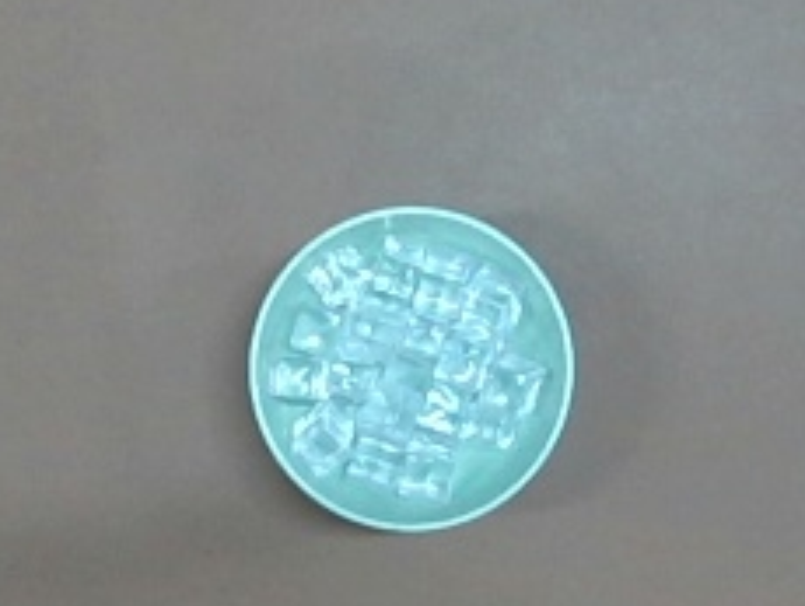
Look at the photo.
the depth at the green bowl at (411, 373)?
584 mm
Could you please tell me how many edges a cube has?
A cube has twelve edges.
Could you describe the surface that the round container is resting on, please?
It is resting on a plain, greyish-brown surface.
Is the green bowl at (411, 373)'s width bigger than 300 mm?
no
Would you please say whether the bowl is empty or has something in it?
It has many clear, shiny pieces in it.
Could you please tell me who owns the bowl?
Sorry, the photo can't show that.
